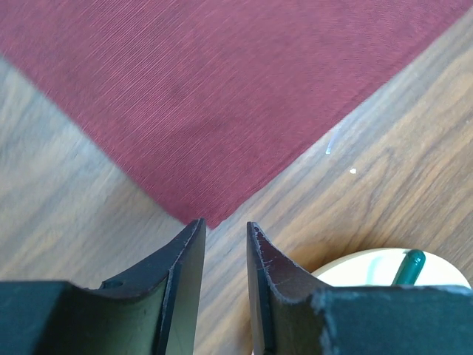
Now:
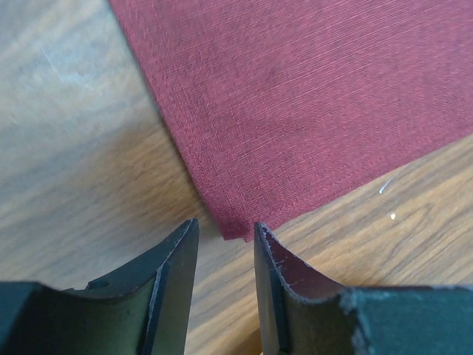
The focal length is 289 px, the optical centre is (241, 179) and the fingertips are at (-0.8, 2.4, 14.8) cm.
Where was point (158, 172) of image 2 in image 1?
[118, 194]
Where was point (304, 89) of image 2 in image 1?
[208, 92]
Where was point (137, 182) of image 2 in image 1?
[107, 204]
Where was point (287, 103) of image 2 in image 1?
[198, 108]
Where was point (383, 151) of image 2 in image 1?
[309, 116]
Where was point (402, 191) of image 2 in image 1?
[351, 145]
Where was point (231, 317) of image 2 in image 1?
[230, 297]
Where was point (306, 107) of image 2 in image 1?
[216, 105]
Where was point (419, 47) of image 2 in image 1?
[303, 18]
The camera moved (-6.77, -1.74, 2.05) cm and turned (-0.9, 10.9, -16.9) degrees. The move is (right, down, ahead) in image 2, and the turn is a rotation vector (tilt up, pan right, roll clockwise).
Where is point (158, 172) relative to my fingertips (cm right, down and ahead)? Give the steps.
Same point in image 1: (118, 194)
Lens distortion: small
Without the rotation = (118, 194) rotated by (0.9, -10.9, 16.9) degrees = (49, 142)
Shift in x = 49 - 158 = -109 px
Pixels from centre = 49 - 241 = -192 px
Depth = (focal length · move right - pixels from centre · move ahead) / shift = (289 · (-6.77) - (-192) · 2.05) / (-109) = (-1956.53 - (-393.6)) / (-109) = -1562.93 / (-109) = 14.3 cm
Right of the camera = (x - centre x) · depth / focal length = (158 - 241) · 14.3 / 289 = -4.1 cm
Down from the camera = (y - centre y) · depth / focal length = (172 - 179) · 14.3 / 289 = -0.3 cm
From the fingertips = (right, down, depth) - fingertips = (-4.1, -0.3, 14.3) - (-0.8, 2.4, 14.8) = (-3.3, -2.7, -0.5) cm
Is that point where the fingertips would close? no
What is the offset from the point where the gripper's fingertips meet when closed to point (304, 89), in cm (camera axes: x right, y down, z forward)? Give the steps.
Same point in image 1: (208, 92)
Lens distortion: small
Without the rotation = (208, 92) rotated by (0.9, -10.9, 16.9) degrees = (180, 70)
Shift in x = 180 - 304 = -124 px
Pixels from centre = 180 - 241 = -61 px
Depth = (focal length · move right - pixels from centre · move ahead) / shift = (289 · (-6.77) - (-61) · 2.05) / (-124) = (-1956.53 - (-125.05)) / (-124) = -1831.48 / (-124) = 14.8 cm
Right of the camera = (x - centre x) · depth / focal length = (304 - 241) · 14.8 / 289 = 3.2 cm
Down from the camera = (y - centre y) · depth / focal length = (89 - 179) · 14.8 / 289 = -4.6 cm
From the fingertips = (right, down, depth) - fingertips = (3.2, -4.6, 14.8) - (-0.8, 2.4, 14.8) = (4.0, -7.0, 0.0) cm
Is that point where the fingertips would close? no
